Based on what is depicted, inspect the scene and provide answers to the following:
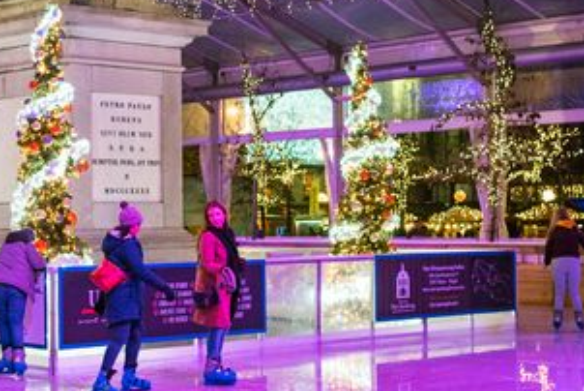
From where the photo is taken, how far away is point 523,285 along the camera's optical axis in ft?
72.9

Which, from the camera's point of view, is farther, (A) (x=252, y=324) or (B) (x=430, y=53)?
(B) (x=430, y=53)

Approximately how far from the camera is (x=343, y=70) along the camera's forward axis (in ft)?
111

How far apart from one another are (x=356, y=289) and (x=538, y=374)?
11.4 feet

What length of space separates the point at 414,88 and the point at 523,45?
3.50m

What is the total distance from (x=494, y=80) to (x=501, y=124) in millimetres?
1079

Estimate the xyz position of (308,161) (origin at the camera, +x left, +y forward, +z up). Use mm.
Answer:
(-439, 36911, 932)

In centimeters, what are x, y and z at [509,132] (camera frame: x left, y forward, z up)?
(-494, 3118, 144)

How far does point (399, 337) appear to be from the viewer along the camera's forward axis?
15447 mm

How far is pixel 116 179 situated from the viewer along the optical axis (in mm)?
13472

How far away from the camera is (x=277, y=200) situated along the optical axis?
37.3m

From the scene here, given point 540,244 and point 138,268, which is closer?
point 138,268

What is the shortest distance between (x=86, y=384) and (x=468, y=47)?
70.3ft

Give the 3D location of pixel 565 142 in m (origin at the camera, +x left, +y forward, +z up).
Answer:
(-6.09, 30.70, 1.20)

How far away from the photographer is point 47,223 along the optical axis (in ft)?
41.6

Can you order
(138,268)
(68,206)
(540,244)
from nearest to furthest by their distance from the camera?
(138,268)
(68,206)
(540,244)

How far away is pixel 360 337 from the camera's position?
15.1 m

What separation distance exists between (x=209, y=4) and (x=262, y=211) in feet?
24.0

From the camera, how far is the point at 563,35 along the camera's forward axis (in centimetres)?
2987

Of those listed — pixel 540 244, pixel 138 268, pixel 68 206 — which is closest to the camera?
pixel 138 268

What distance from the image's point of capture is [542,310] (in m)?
20.7

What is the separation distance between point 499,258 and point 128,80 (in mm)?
5741

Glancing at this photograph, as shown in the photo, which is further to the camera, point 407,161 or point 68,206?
point 407,161
